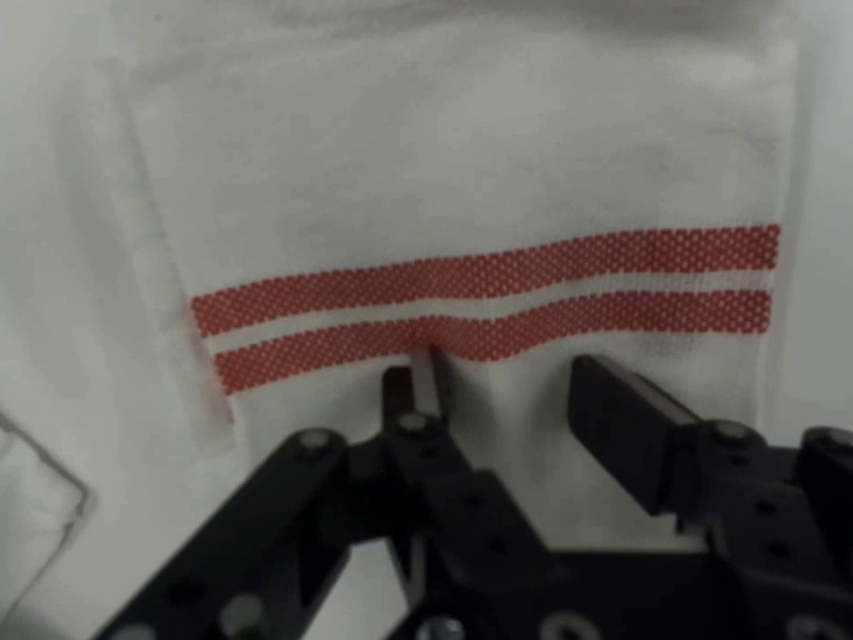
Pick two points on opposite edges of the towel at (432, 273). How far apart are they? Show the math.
Actual span ≈ 16.2 cm
Edges: (145, 273), (773, 273)
Apparent span = 773 − 145 = 628 px
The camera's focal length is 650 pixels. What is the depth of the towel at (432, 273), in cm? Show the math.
Depth = focal length × actual span / apparent span = 650 × 16.2 / 628 = 16.8 cm
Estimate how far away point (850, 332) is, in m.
0.170
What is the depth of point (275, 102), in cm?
16.0
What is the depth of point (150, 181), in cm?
16.8
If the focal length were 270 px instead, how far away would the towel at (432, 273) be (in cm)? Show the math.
Depth = focal length × actual span / apparent span = 270 × 16.2 / 628 = 7.0 cm
